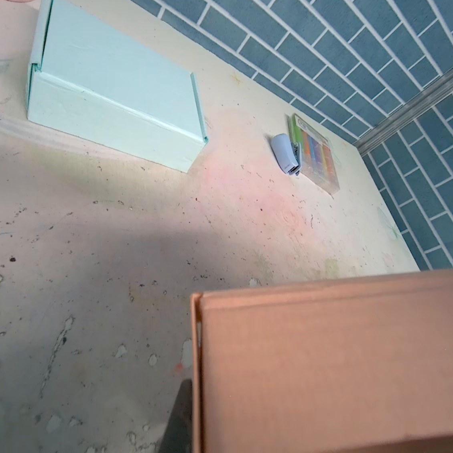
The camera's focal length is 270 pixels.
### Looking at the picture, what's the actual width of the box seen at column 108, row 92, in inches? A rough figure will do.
6 in

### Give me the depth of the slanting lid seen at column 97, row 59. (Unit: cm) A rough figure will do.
23 cm

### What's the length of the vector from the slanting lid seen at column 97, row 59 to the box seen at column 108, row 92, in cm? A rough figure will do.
4 cm

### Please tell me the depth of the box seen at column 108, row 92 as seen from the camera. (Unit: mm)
220 mm

